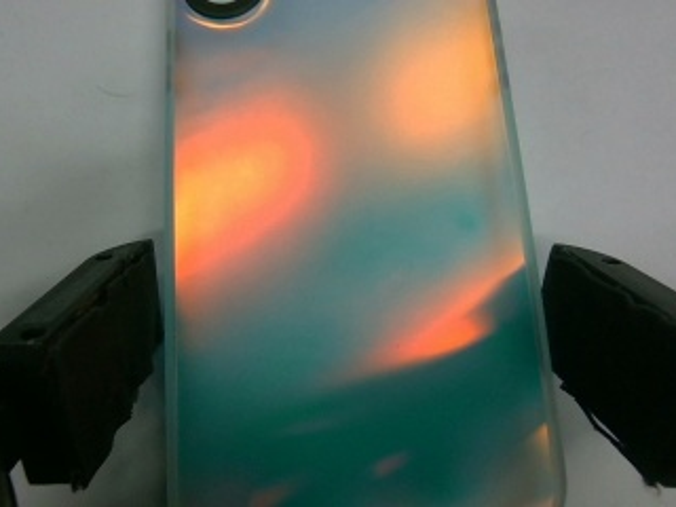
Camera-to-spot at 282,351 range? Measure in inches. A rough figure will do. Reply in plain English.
It's roughly 3 in from the lens.
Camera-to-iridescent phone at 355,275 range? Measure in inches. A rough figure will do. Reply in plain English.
It's roughly 3 in from the lens.
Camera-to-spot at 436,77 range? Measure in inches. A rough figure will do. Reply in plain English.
It's roughly 4 in from the lens.
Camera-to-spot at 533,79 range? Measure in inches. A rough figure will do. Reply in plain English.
It's roughly 4 in from the lens.
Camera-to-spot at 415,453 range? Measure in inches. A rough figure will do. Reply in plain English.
It's roughly 3 in from the lens.
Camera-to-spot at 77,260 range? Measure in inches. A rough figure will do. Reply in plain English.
It's roughly 4 in from the lens.
